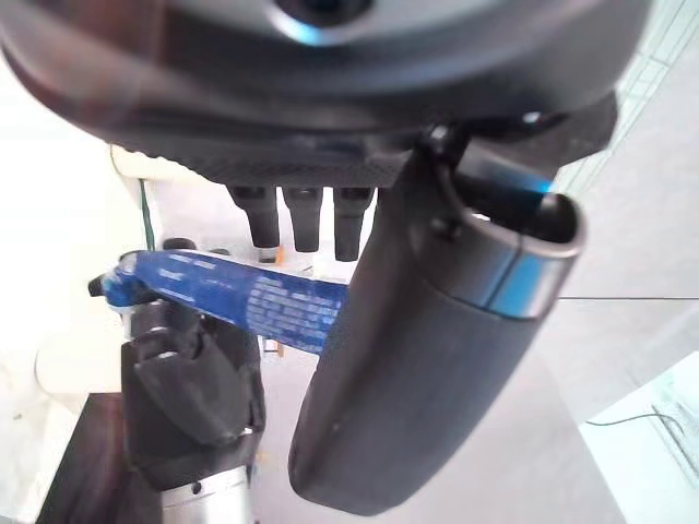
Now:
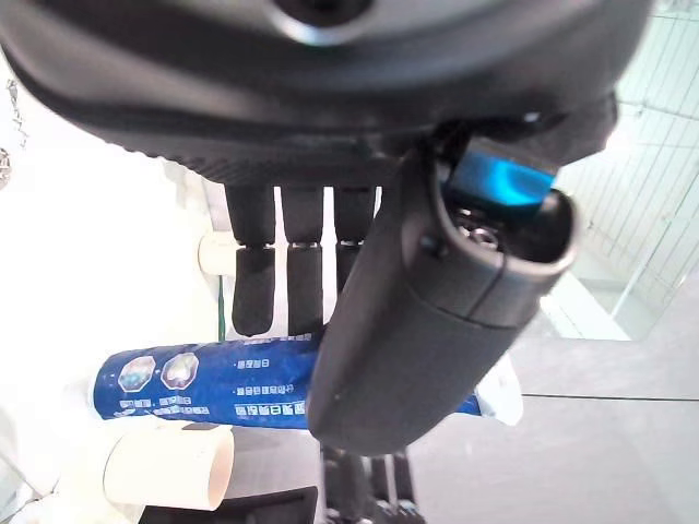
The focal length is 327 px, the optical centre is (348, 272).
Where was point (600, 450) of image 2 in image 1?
[681, 349]
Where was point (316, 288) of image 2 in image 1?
moved
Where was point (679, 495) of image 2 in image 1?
out of view
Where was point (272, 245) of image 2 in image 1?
moved
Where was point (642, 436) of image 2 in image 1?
out of view
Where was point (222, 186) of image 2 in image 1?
on the gripper
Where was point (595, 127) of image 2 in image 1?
on the gripper
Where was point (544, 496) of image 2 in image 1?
[615, 387]
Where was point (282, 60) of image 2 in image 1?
on the gripper
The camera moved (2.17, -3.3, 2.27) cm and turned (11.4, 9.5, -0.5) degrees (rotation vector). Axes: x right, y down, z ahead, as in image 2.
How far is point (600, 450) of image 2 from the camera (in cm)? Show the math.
Same point in image 1: (681, 349)
Lens distortion: small
With the camera's turn undone = (681, 349) rotated by (-11.4, -9.5, 0.5) degrees = (601, 408)
Parallax in y = 408 - 450 = -42 px
Pixels from centre = 408 - 272 = 136 px
Depth = (focal length * move down - pixels from centre * move ahead) / parallax = (327 * (-3.3) - 136 * 2.27) / (-42) = (-1079.1 - 308.72) / (-42) = -1387.82 / (-42) = 33.0 cm
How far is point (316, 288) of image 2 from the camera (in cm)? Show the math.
Same point in image 1: it moved, so can't triangulate
Depth ~ 5.6 cm
